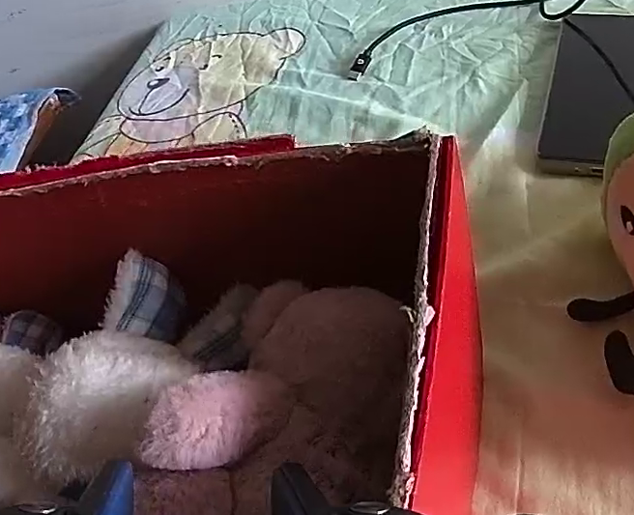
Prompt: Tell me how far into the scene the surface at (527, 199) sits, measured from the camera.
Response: About 14.5 in.

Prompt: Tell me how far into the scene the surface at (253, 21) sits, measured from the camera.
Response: About 23.7 in.

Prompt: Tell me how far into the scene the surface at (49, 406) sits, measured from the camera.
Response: About 7.5 in.

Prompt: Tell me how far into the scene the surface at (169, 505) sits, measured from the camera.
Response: About 6.5 in.

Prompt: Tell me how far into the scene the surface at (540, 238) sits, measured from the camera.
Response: About 13.6 in.

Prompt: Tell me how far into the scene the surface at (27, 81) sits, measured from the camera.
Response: About 30.0 in.

